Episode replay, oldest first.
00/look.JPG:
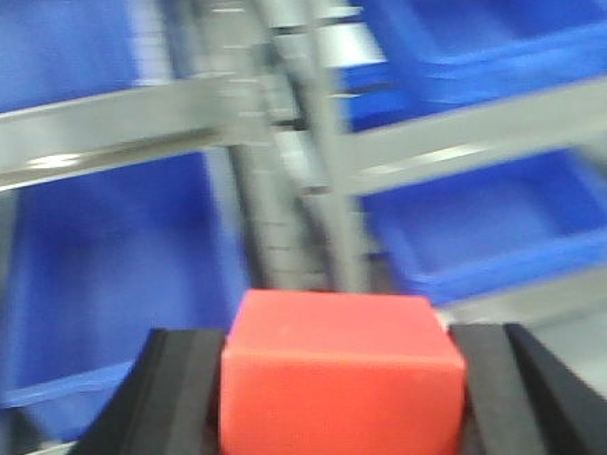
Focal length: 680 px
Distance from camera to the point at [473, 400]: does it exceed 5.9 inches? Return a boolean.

False

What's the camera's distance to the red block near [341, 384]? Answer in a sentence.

The z-distance from the camera to the red block near [341, 384] is 4.1 inches.

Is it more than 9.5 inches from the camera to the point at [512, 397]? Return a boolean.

False

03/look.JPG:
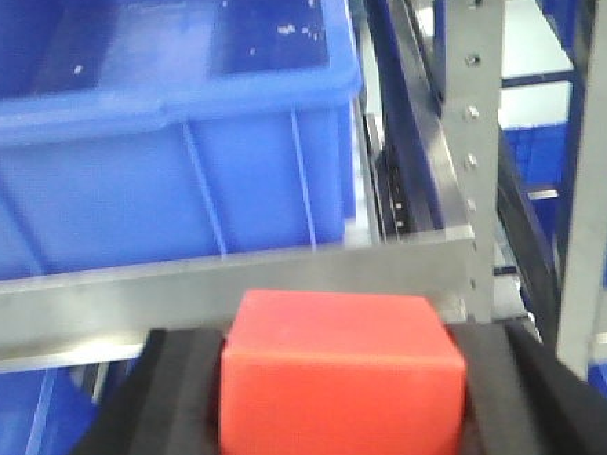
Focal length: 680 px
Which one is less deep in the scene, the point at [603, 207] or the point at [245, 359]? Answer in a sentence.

In this photo, of the point at [603, 207] and the point at [245, 359], the one closer to the camera is the point at [245, 359].

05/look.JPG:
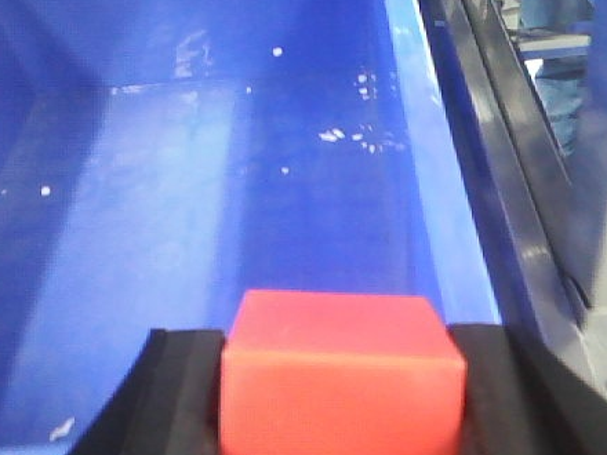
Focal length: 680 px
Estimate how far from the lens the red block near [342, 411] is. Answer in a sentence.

Measured from the camera, the red block near [342, 411] is 3.8 inches away.

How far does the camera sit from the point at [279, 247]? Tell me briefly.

The depth at the point at [279, 247] is 18.6 inches.

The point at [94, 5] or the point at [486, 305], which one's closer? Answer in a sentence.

Of the point at [486, 305] and the point at [94, 5], the shallower in depth is the point at [486, 305].

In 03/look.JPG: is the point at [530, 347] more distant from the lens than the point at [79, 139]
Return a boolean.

False

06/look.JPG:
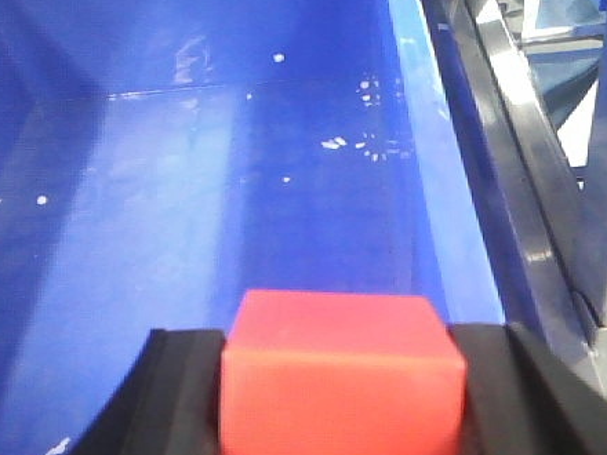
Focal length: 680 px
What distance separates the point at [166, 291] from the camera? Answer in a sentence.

The estimated depth of the point at [166, 291] from the camera is 17.9 inches.

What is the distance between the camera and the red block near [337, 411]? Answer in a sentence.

In this image, the depth of the red block near [337, 411] is roughly 3.8 inches.

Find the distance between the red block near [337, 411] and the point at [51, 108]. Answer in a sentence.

Taking depth into account, the red block near [337, 411] and the point at [51, 108] are 22.9 inches apart.

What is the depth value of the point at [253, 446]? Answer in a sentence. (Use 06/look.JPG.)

From where the picture was taken, the point at [253, 446] is about 3.9 inches away.

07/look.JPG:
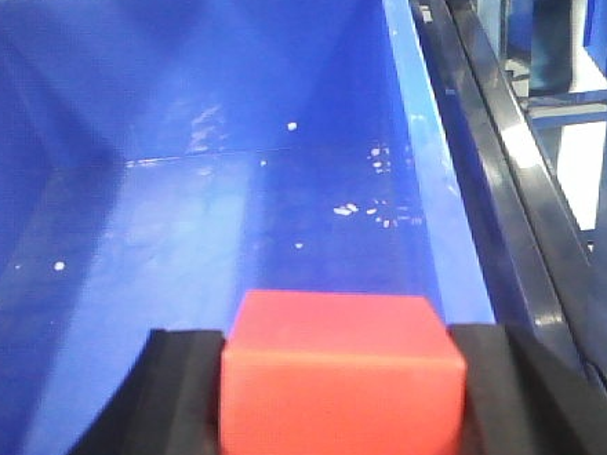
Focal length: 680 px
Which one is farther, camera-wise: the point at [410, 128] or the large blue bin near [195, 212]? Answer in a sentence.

Of the point at [410, 128] and the large blue bin near [195, 212], the one sitting further away is the large blue bin near [195, 212].

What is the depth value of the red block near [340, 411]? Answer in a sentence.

From the viewpoint of this photo, the red block near [340, 411] is 3.8 inches away.

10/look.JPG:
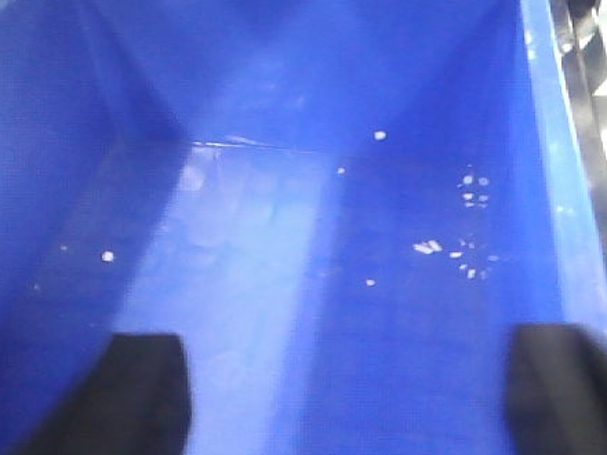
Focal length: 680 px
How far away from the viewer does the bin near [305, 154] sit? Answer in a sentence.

The camera sees the bin near [305, 154] at a depth of 22.2 inches.

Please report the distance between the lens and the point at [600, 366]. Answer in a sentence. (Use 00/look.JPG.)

The camera sees the point at [600, 366] at a depth of 48.4 inches.

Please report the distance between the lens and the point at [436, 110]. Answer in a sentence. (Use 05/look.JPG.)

The estimated depth of the point at [436, 110] from the camera is 11.6 inches.

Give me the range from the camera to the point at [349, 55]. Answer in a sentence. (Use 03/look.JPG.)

The point at [349, 55] has a depth from the camera of 16.9 inches.

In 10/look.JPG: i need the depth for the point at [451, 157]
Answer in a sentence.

Seen from the camera, the point at [451, 157] lies at a depth of 21.5 inches.

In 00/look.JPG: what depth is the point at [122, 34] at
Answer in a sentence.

Looking through the camera, the point at [122, 34] is about 29.1 inches away.

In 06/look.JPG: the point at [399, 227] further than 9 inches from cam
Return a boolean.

True

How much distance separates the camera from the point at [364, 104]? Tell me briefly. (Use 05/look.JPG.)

The depth of the point at [364, 104] is 22.7 inches.

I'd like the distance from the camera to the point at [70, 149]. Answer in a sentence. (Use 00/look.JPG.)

From the lens, the point at [70, 149] is about 32.7 inches away.

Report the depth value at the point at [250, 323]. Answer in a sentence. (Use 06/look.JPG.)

The camera sees the point at [250, 323] at a depth of 4.4 inches.

